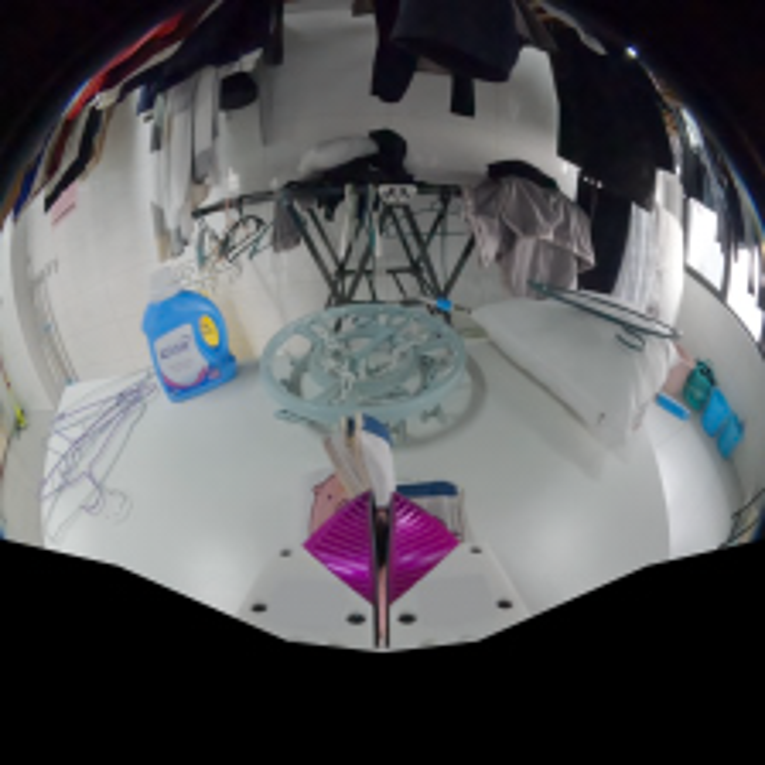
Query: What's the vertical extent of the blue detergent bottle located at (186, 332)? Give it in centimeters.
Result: About 21.2 centimeters.
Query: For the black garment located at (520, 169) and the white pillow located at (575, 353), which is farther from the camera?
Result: The black garment.
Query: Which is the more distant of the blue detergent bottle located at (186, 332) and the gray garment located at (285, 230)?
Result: The gray garment.
